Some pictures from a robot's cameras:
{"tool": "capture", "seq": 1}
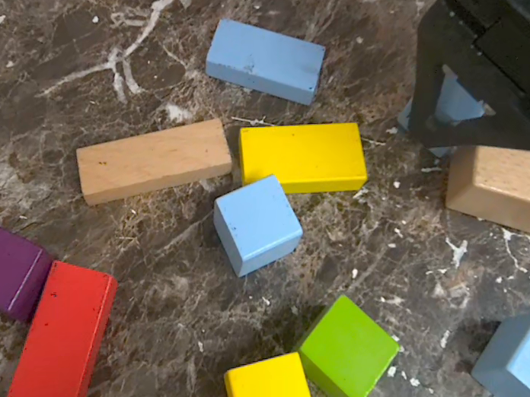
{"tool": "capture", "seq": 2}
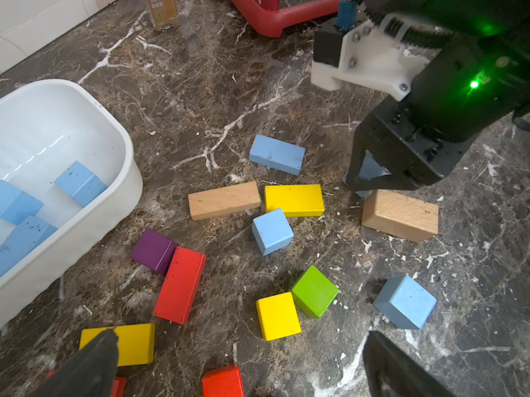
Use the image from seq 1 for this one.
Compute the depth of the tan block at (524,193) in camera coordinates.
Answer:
About 24.9 centimetres
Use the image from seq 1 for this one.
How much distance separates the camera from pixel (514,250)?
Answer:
About 27.2 centimetres
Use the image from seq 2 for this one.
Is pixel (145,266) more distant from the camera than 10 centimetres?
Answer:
Yep
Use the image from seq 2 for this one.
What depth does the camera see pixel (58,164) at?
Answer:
About 26.9 centimetres
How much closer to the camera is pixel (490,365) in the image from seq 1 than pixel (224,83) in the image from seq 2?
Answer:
11.0 centimetres
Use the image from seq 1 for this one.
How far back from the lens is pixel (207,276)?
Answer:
About 24.7 centimetres
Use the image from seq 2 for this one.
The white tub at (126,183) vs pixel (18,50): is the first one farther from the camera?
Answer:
Nope
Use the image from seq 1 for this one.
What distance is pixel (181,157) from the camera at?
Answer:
About 25.0 centimetres
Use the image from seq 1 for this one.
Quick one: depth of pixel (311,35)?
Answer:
About 30.2 centimetres
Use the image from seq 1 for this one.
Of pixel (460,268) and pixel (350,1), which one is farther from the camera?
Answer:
Pixel (350,1)
